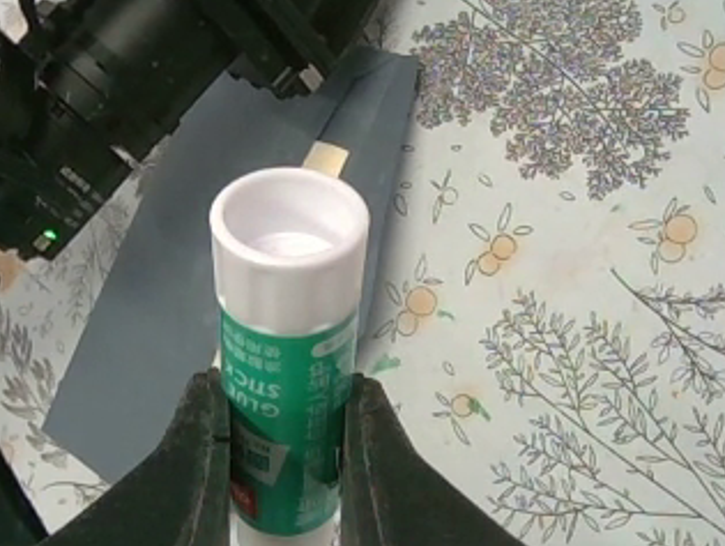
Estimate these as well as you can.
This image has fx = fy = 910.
lens-to-surface at x=201, y=434 distance ... 12 cm
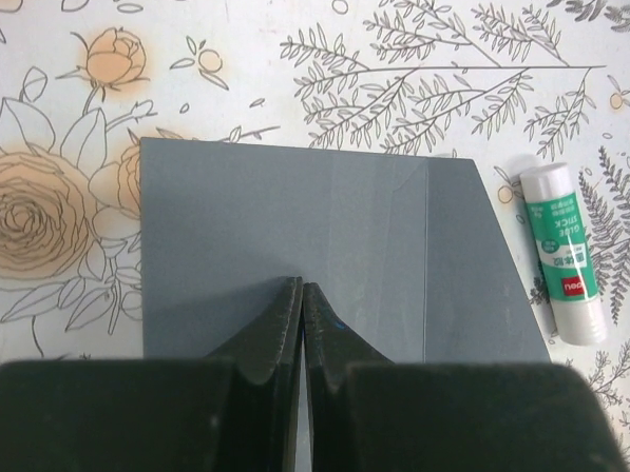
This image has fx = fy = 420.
lens-to-surface at x=60, y=107 distance ... 12 cm
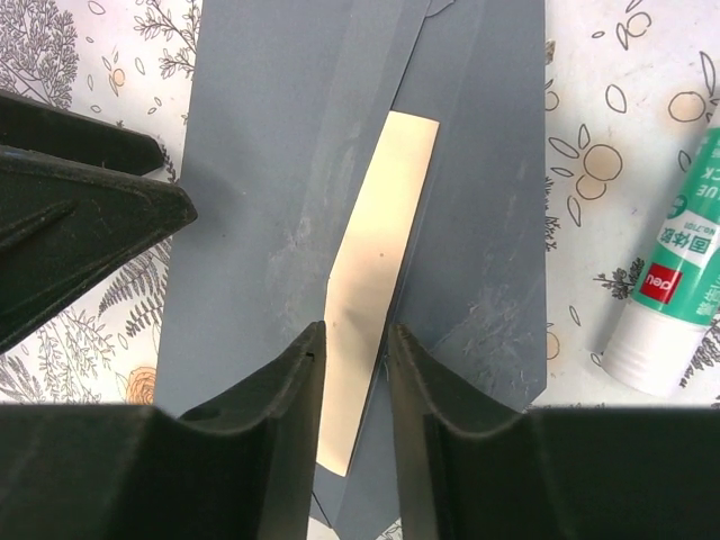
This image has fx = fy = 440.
lens-to-surface at x=163, y=273 distance ... 21 cm
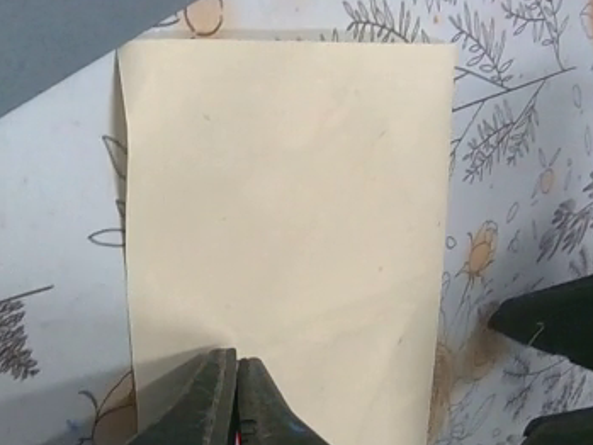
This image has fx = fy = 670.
lens-to-surface at x=289, y=326 distance ... 16 cm
